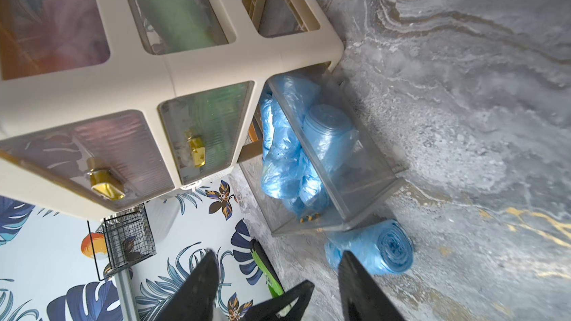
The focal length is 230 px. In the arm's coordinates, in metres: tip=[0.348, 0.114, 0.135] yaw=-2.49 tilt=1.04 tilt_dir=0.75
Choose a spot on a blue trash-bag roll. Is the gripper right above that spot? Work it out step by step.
Blue trash-bag roll: at (379, 245)
Where the gripper would land: (450, 163)
Error right in the image ~ -0.013 m
Error up in the image ~ -0.077 m
Image right, in the arm's axes = (cos(yaw), sin(yaw)) = (cos(-2.49), sin(-2.49)) = (-0.795, -0.606)
Image up, in the arm's axes = (-sin(yaw), cos(yaw)) = (0.606, -0.795)
Move = error right * image right + error up * image up = -0.013 * (-0.795, -0.606) + (-0.077) * (0.606, -0.795) = (-0.036, 0.069) m
Target = tip + move = (0.348, 0.114) + (-0.036, 0.069) = (0.312, 0.183) m
Length of the move = sqrt((-0.036)**2 + 0.069**2) = 0.078 m
Lined up (within 0.02 m)? 0.078 >= 0.02, so no
